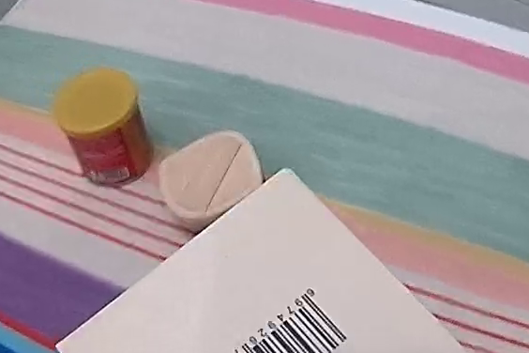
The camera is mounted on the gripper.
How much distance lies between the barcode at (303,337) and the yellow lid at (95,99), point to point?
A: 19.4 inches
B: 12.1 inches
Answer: B
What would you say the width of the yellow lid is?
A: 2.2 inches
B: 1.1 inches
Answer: A
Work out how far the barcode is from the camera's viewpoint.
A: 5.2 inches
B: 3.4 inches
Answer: B
